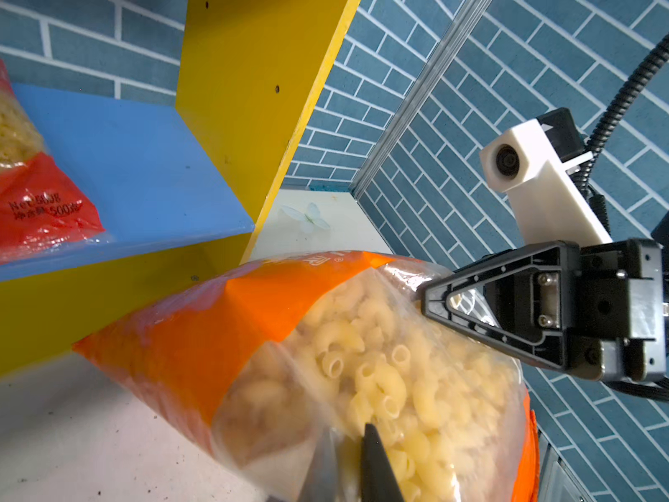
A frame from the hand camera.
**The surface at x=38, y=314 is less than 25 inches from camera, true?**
Yes.

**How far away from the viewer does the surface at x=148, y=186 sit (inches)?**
11.6 inches.

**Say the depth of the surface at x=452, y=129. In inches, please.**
26.3 inches.

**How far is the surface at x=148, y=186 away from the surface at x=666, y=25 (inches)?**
29.3 inches.

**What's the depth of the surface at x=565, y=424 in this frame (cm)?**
55.7 centimeters.

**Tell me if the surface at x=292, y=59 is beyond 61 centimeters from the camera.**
No.

